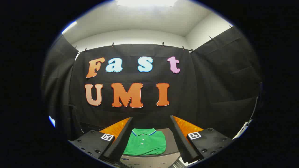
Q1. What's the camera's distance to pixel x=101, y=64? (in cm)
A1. The distance from the camera to pixel x=101, y=64 comes out to 88 cm.

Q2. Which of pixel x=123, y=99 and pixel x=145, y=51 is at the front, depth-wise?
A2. Checking pixel x=123, y=99 against pixel x=145, y=51, the one with less depth is pixel x=123, y=99.

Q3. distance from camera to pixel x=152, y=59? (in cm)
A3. From the look of it, pixel x=152, y=59 is 108 cm from the camera.

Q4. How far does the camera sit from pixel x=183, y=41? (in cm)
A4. The camera depth at pixel x=183, y=41 is 202 cm.

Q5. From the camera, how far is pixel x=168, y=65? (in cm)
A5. Along the camera's viewing axis, pixel x=168, y=65 is 112 cm out.

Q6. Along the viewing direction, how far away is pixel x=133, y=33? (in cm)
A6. Pixel x=133, y=33 appears at a camera distance of 162 cm.

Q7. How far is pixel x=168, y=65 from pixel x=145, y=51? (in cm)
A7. Straight-line distance, pixel x=168, y=65 to pixel x=145, y=51: 46 cm.

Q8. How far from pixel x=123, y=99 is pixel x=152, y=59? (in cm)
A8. The 3D distance between pixel x=152, y=59 and pixel x=123, y=99 comes to 75 cm.

